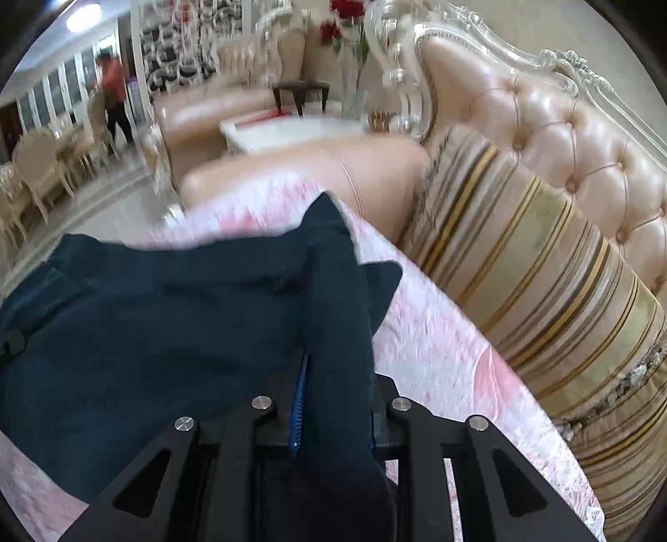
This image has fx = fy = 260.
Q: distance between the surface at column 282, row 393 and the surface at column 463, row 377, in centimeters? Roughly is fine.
In the real scene, the surface at column 282, row 393 and the surface at column 463, row 377 are separated by 13 centimeters, point to point.
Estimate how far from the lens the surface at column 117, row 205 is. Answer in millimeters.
From the lens, the surface at column 117, row 205 is about 1413 millimeters away.
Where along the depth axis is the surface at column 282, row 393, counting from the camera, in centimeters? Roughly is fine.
The distance between the lens and the surface at column 282, row 393 is 8 centimeters.
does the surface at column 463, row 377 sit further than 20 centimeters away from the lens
Nope.
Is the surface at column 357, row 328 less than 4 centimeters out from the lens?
Nope.
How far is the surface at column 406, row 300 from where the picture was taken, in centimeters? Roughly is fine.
The distance from the camera to the surface at column 406, row 300 is 18 centimeters.
